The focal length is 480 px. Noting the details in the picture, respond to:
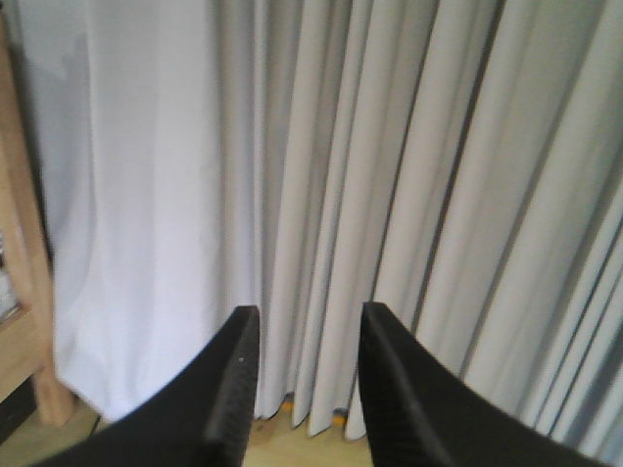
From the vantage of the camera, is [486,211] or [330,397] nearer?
[486,211]

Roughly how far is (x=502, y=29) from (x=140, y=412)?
37.40 inches

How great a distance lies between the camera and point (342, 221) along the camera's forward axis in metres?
1.025

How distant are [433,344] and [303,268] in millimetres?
350

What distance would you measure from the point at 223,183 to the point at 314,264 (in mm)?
282

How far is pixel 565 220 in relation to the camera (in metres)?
0.966

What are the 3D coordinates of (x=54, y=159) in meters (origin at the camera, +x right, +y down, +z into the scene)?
(-0.572, -0.166, 1.078)

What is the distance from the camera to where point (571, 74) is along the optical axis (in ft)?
2.931

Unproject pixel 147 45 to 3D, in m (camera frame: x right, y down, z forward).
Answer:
(-0.306, -0.352, 0.897)

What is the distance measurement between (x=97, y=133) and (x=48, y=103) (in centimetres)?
19.3

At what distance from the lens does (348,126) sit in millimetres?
959

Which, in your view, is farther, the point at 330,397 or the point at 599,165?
the point at 330,397

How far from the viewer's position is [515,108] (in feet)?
3.026

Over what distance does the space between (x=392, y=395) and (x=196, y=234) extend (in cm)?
97.7

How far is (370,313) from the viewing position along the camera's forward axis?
0.111 metres

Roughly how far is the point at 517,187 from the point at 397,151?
9.89 inches

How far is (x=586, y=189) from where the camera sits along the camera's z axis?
956mm

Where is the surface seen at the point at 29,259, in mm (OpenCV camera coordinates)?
(-621, 58, 1076)

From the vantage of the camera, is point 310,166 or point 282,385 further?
point 282,385

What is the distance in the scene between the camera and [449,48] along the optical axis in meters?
0.868

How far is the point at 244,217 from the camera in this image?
109.5 cm
